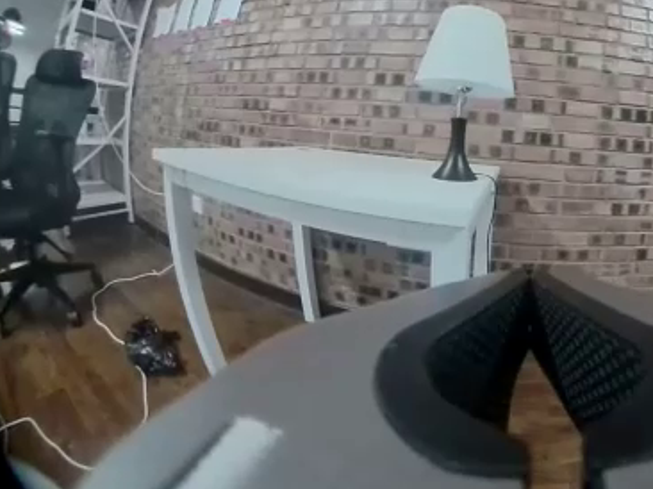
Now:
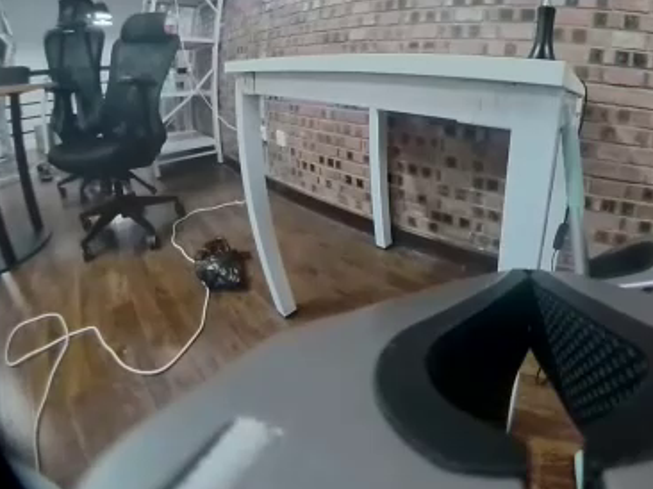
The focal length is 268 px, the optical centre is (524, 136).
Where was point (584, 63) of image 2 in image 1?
[497, 142]
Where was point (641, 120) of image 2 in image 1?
[550, 191]
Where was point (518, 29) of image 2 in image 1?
[436, 111]
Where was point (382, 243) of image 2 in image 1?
[311, 319]
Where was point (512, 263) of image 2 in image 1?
hidden
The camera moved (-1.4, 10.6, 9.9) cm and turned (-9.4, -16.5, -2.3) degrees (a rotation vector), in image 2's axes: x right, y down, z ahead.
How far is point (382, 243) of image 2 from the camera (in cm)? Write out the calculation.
Same point in image 1: (311, 319)
Lens distortion: too large to triangulate
Estimated depth ≈ 104.7 cm
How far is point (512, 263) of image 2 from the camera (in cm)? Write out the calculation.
Same point in image 1: hidden, so can't triangulate
Estimated depth ≈ 31.5 cm
